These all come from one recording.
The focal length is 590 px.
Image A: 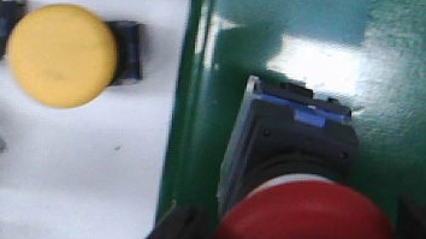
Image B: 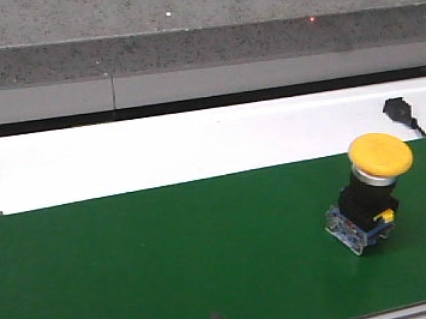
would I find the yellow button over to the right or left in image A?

left

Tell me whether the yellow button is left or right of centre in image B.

right

